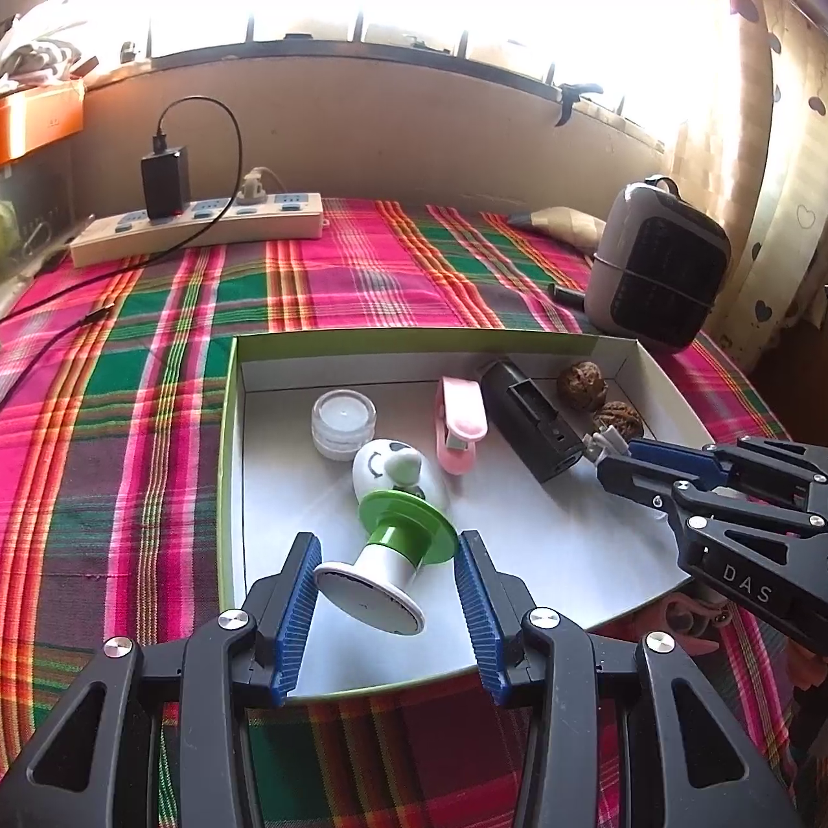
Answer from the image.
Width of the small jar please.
2.6 cm

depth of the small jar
16.4 cm

